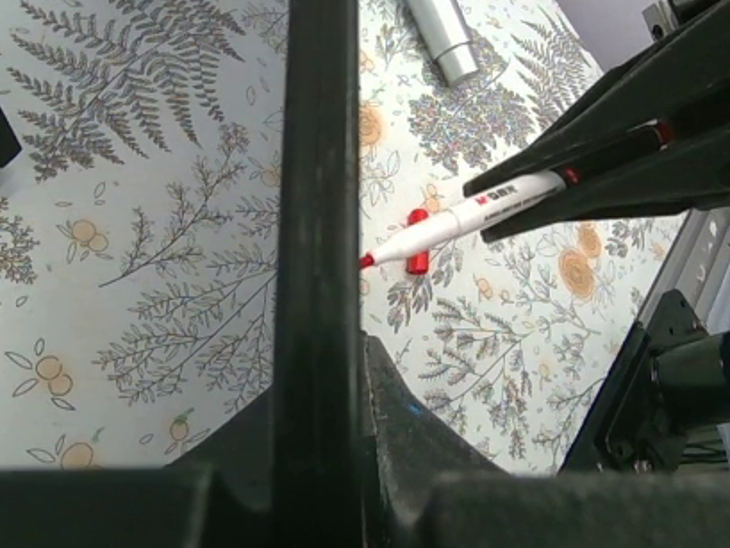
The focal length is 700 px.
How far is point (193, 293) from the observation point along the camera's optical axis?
31.7 centimetres

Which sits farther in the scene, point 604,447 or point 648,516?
point 604,447

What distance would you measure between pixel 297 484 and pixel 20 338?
0.752 ft

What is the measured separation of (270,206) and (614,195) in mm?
195

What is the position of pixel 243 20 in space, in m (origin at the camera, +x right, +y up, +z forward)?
(-0.069, 0.144, 0.393)

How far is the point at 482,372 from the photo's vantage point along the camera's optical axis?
0.419m

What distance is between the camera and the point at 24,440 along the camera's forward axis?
254mm

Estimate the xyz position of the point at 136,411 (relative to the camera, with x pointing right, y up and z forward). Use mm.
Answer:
(-93, -56, 283)

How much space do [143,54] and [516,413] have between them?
292mm

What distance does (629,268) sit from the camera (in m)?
0.568

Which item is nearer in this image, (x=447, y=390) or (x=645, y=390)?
(x=447, y=390)

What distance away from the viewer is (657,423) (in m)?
0.506

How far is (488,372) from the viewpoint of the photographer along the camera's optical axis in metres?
0.422

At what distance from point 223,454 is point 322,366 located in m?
0.018

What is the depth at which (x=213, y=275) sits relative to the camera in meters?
0.327

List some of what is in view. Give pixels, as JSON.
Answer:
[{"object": "black bar", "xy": [323, 97]}]

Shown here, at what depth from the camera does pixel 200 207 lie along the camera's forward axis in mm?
335

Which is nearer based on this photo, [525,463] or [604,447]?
[525,463]
